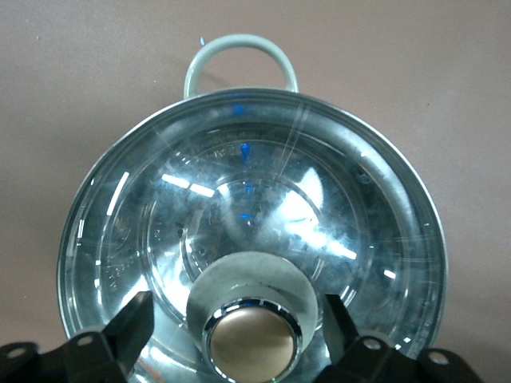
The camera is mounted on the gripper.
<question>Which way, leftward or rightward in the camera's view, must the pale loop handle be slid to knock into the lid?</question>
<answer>Rightward</answer>
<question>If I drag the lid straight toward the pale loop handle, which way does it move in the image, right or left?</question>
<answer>Left</answer>
